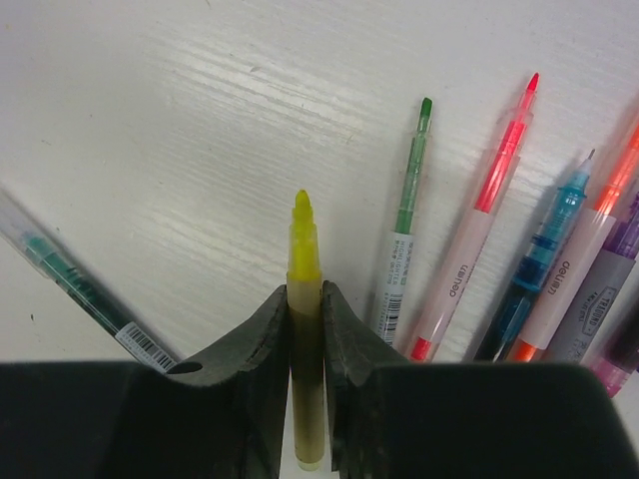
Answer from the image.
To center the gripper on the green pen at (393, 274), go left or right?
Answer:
The green pen at (393, 274) is positioned to the gripper's right.
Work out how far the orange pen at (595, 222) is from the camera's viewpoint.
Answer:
Relative to the camera, the orange pen at (595, 222) sits at a depth of 124 millimetres.
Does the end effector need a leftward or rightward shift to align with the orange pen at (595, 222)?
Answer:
Relative to my fingers, the orange pen at (595, 222) is on my right.
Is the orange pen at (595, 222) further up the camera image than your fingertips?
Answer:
Yes.
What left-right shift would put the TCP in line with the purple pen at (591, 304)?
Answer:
In the left-right direction, the purple pen at (591, 304) is displaced from the claw by 94 millimetres to the right.
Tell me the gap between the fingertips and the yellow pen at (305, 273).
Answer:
Right now, the yellow pen at (305, 273) is 26 millimetres from the gripper tips.
